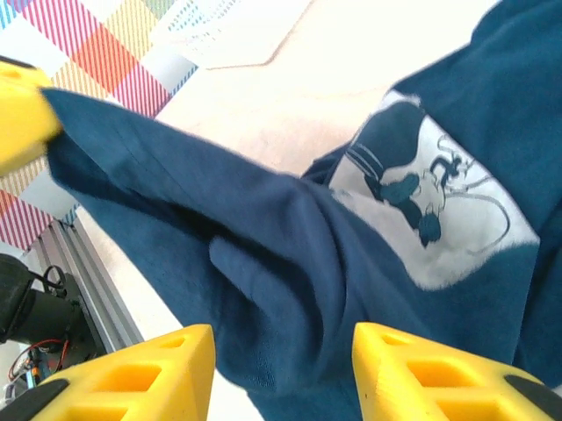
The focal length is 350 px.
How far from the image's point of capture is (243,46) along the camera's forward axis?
514 mm

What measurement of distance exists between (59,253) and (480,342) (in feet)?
2.075

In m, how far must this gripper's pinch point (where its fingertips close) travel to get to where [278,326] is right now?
0.045

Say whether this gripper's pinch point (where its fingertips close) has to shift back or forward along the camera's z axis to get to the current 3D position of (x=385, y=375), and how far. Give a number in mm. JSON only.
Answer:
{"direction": "back", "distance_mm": 26}

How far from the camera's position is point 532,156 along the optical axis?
0.226 m

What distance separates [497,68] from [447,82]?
4.5 centimetres

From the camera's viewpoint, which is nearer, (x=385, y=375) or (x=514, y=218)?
(x=385, y=375)

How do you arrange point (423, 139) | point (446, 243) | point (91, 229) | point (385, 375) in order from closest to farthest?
point (385, 375), point (446, 243), point (423, 139), point (91, 229)

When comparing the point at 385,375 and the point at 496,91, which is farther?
the point at 496,91

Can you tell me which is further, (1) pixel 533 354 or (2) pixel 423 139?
(2) pixel 423 139

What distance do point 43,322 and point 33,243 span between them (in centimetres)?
34.1

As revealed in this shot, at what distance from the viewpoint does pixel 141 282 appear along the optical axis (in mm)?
429

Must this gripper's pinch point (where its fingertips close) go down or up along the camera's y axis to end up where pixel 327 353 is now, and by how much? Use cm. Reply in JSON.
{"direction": "down", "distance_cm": 2.2}

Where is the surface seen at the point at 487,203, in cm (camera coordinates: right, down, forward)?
(12.8, -0.5, 20.8)

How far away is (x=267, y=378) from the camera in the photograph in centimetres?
14.1

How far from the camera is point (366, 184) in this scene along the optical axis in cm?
28.3

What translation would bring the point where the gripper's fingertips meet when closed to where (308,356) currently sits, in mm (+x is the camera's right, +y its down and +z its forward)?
(11, 22, 42)

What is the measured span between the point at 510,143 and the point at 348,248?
172mm

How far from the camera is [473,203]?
0.215 metres

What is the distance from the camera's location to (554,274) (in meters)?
0.198

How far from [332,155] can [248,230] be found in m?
0.225

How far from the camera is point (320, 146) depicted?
1.274 feet

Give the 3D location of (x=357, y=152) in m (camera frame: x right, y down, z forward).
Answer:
(0.069, -0.051, 0.295)

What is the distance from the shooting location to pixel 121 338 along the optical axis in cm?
38.9

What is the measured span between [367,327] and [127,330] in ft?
1.240

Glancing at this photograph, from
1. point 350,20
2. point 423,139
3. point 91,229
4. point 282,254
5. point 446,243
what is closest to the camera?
point 282,254

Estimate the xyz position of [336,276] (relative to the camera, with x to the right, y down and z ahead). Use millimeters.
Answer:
(24, 26, 139)
